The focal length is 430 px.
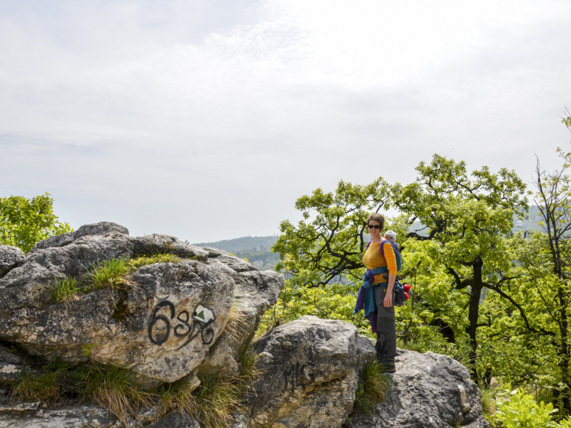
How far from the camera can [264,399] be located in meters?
6.17

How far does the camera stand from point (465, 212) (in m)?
17.0

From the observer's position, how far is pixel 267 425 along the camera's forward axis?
240 inches

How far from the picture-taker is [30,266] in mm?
5220

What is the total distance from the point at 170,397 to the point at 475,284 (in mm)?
16141

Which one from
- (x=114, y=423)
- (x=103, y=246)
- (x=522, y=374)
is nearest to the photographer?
(x=114, y=423)

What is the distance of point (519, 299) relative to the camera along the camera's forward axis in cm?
2037

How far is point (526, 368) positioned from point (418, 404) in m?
11.2

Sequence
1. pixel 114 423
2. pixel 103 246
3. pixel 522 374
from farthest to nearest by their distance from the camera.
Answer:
pixel 522 374
pixel 103 246
pixel 114 423

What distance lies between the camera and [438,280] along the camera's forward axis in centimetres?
1454

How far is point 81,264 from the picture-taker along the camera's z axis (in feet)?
18.3

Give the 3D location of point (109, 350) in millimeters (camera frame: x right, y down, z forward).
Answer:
(-2154, 1667, 5176)

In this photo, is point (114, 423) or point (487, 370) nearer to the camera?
point (114, 423)

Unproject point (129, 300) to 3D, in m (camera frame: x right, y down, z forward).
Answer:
(-1.95, 1.08, 5.31)

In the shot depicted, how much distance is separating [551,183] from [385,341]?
12464mm

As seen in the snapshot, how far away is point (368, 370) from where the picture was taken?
6.99m

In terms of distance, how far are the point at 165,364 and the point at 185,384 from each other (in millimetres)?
431

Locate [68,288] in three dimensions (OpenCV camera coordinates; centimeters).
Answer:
(-267, 92, 520)

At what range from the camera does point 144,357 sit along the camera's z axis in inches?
209

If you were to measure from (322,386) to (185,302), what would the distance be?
249cm

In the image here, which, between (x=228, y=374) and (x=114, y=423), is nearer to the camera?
(x=114, y=423)

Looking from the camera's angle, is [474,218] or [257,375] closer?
[257,375]

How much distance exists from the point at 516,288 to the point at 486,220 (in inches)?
221
